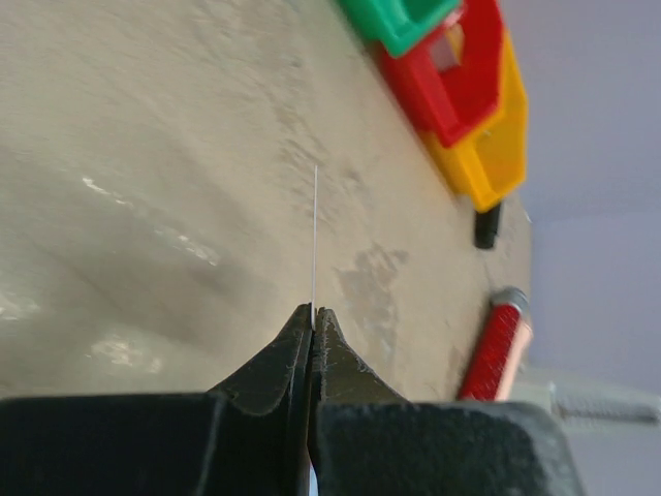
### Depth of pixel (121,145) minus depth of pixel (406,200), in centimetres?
-22.4 centimetres

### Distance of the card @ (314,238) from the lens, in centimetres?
27.7 centimetres

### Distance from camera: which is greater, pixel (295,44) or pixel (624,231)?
pixel (624,231)

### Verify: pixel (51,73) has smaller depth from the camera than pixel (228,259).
yep

